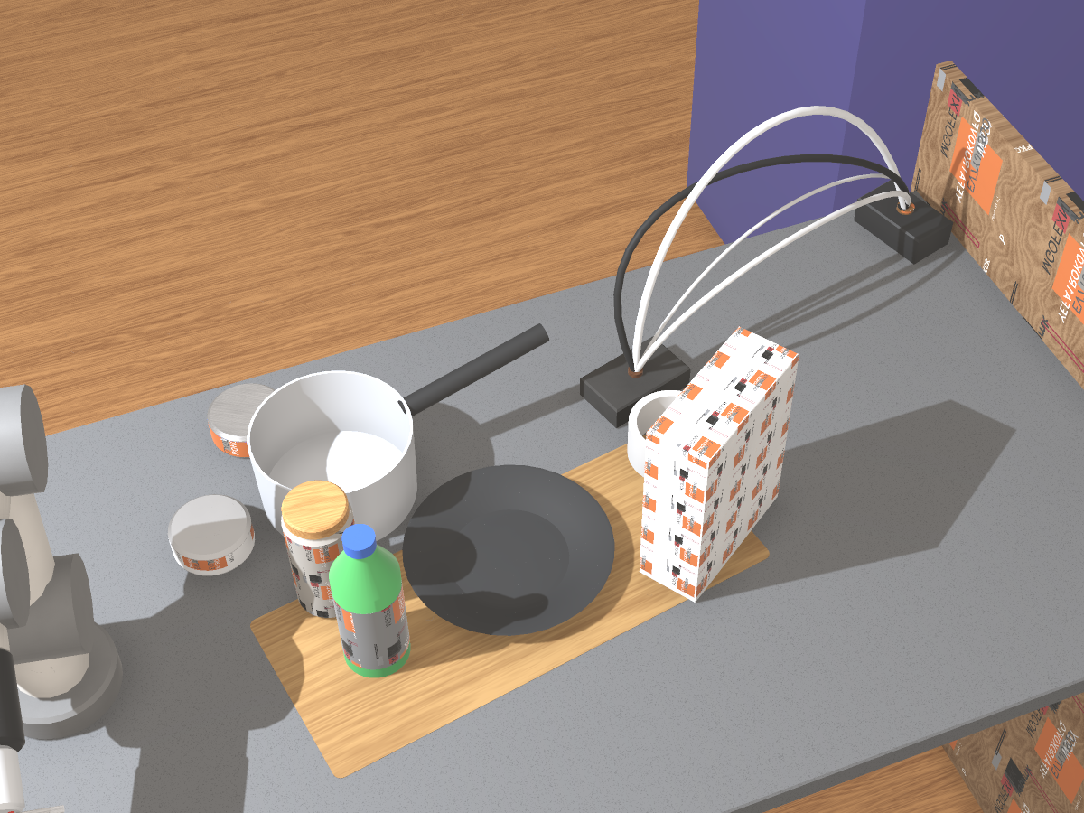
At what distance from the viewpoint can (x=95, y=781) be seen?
147.6 centimetres

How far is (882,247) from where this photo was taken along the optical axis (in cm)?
194.4

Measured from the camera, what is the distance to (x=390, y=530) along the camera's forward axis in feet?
5.453

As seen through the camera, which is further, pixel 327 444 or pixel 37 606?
pixel 327 444

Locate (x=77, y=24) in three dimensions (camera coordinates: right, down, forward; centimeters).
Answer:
(-108.3, -88.9, 371.5)

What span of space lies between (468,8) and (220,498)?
2.326 m

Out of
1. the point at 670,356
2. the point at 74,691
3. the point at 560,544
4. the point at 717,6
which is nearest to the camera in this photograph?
the point at 74,691

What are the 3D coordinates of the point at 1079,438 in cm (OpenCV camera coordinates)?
(58.5, 3.5, 173.6)

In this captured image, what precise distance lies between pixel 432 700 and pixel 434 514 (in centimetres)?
21.4

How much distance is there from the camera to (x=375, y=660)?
1523mm

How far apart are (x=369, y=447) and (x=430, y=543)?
156mm

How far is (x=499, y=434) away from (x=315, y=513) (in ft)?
1.019

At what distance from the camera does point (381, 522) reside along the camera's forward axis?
1.640m

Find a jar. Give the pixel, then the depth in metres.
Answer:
[314, 540], 1.498 metres

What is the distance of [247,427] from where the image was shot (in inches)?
67.63

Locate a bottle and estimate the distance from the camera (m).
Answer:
(369, 604), 1.455 m

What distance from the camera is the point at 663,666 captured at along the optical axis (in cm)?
155.1

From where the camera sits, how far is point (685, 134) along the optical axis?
3.412 m

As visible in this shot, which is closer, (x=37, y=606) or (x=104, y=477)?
(x=37, y=606)
